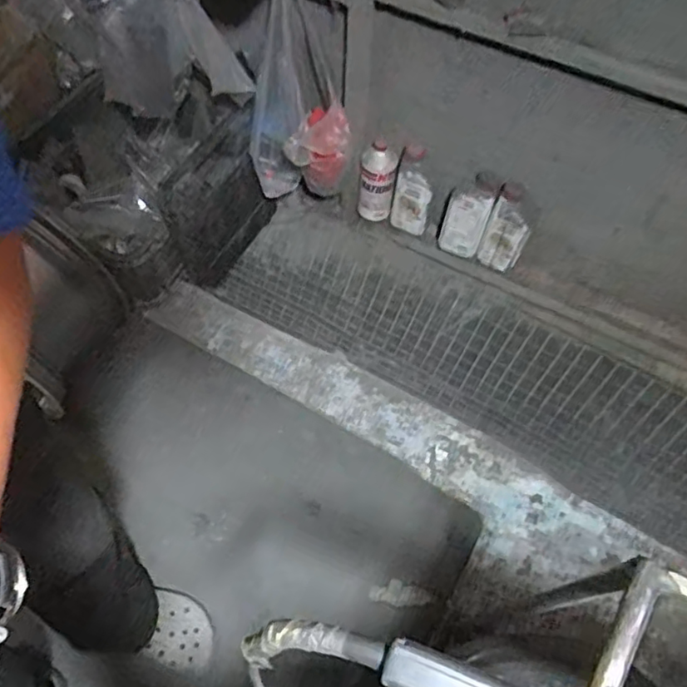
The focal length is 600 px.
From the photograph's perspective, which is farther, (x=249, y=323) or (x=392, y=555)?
(x=249, y=323)

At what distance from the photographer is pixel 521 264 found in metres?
1.429

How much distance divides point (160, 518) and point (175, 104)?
84.0cm

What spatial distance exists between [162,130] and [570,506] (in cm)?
125.5

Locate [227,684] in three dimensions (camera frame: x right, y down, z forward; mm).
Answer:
(-197, 578, 1018)

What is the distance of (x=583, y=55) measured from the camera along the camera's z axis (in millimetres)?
998

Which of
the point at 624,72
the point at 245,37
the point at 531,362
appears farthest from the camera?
the point at 531,362

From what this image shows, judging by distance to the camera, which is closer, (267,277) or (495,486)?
(495,486)

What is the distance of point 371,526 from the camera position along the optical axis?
1146mm

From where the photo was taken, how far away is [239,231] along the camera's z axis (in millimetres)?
1369

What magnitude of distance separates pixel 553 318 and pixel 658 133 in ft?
1.435

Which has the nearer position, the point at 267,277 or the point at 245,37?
the point at 245,37

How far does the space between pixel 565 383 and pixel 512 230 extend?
1.147 ft

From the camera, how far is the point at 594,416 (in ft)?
4.156

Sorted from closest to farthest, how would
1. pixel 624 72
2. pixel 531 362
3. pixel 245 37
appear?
1. pixel 624 72
2. pixel 245 37
3. pixel 531 362

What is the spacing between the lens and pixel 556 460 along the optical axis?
121.2cm

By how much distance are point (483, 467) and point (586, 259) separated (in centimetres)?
53.8

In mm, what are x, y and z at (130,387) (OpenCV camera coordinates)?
(-420, 88, 1187)

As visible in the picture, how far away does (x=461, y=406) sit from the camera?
126.8 centimetres

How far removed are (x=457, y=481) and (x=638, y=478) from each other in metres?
0.361

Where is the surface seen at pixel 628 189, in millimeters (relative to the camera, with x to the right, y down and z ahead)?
(576, -312, 1214)

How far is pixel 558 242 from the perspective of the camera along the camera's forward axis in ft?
4.517

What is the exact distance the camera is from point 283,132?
46.36 inches
